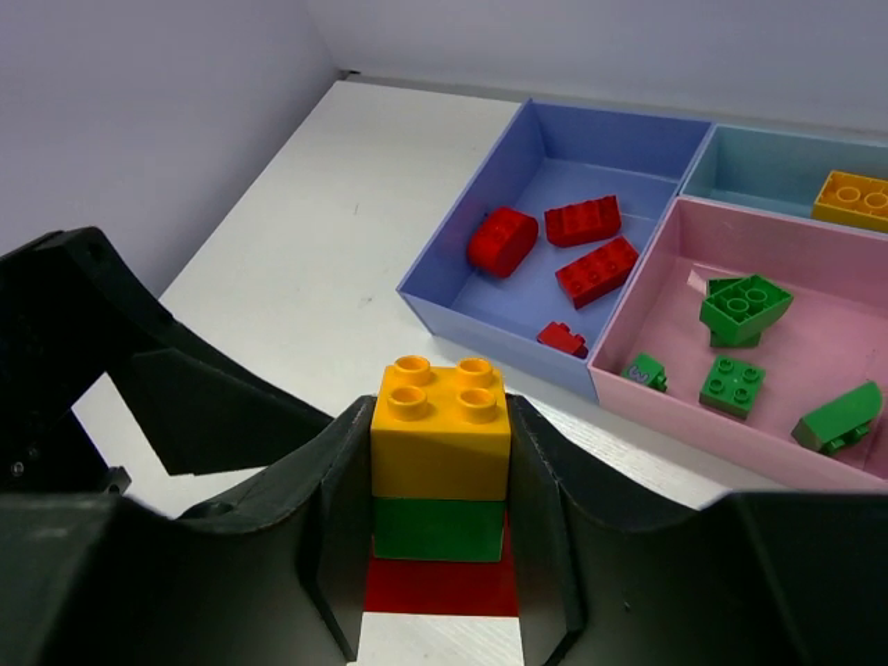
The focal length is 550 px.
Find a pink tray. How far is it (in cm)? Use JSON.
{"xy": [827, 346], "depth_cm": 37.0}
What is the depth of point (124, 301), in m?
0.186
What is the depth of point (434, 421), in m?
0.122
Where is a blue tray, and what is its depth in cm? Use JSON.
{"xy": [559, 156], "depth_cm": 53.7}
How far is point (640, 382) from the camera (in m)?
0.370
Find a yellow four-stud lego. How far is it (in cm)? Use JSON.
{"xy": [439, 430], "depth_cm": 11.9}
